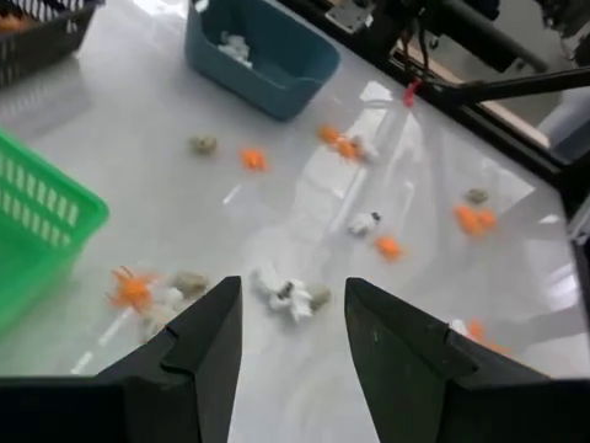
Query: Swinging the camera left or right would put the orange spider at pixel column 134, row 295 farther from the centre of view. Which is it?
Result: Right
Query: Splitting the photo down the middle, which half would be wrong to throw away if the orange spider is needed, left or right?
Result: Left
